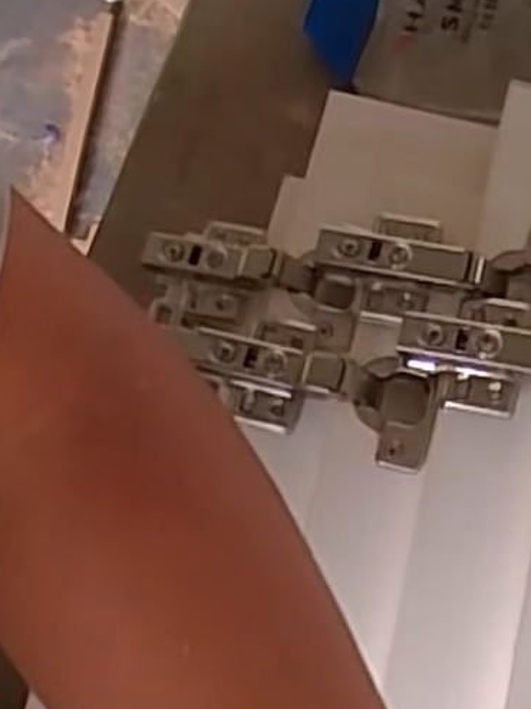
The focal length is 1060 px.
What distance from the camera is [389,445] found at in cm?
46.3

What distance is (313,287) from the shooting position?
0.512m

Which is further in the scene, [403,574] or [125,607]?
[403,574]

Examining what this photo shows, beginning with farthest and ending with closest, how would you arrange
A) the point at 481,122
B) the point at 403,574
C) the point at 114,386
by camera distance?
the point at 481,122 → the point at 403,574 → the point at 114,386

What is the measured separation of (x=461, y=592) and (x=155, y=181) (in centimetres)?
30.7

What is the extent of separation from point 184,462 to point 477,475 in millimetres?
218

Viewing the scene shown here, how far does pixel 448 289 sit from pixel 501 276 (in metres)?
0.026

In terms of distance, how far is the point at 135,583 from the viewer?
254mm

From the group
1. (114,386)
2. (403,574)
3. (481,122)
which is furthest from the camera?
(481,122)

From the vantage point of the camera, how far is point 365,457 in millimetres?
467

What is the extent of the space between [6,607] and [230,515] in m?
0.056

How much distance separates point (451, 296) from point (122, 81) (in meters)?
1.193

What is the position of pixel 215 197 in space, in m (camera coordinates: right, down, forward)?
(-0.029, -0.093, 0.624)

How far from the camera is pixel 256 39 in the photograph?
0.618 meters

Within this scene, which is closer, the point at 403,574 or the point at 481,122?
the point at 403,574

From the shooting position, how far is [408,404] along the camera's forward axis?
0.471 m

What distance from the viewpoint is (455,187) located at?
1.610ft

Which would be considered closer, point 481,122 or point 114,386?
point 114,386

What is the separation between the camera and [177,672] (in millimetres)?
258

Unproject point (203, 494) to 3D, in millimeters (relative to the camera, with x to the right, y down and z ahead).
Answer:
(-14, 33, 258)

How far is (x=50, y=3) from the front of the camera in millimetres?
1627

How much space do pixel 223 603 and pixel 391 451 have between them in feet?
0.710

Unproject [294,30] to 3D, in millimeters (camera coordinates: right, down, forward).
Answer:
(17, -192, 614)
